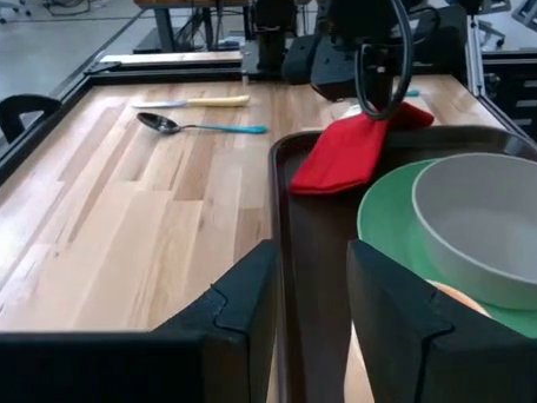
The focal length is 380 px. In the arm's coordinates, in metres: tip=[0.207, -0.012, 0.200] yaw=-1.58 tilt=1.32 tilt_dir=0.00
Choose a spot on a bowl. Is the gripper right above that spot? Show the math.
Bowl: at (530, 239)
Where the gripper would land: below the image
Offset right in the image ≈ 0.231 m
Offset up in the image ≈ 0.208 m
Image right, in the arm's axes = (cos(yaw), sin(yaw)) = (cos(-1.58), sin(-1.58)) = (-0.009, -1.000)
Image up, in the arm's axes = (-sin(yaw), cos(yaw)) = (1.000, -0.009)
Move = offset right × image right + offset up × image up = 0.231 × (-0.009, -1.000) + 0.208 × (1.000, -0.009) = (0.206, -0.233) m
New position = tip + move = (0.207, -0.012) + (0.206, -0.233) = (0.413, -0.245) m
Length of the move = √(0.206² + (-0.233)²) = 0.311 m
Lined up (within 0.02 m)? 0.311 ≥ 0.02, so no
